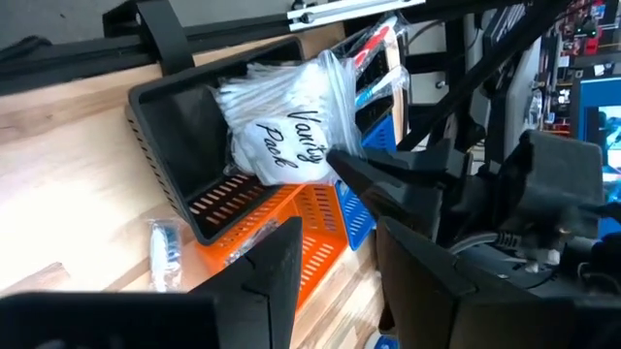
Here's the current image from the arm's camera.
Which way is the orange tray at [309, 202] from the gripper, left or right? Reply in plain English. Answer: Going by the photo, left.
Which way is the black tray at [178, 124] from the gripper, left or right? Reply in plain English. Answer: Going by the photo, left.
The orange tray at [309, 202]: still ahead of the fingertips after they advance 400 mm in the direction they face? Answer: No
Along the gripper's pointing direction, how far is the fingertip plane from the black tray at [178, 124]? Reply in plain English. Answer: I'd say 148 mm.
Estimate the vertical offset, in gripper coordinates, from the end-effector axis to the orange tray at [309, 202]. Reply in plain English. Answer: It's 98 mm down in the gripper's frame.
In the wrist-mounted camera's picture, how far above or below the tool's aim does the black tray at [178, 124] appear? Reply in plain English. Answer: Around 7 mm up, I think.
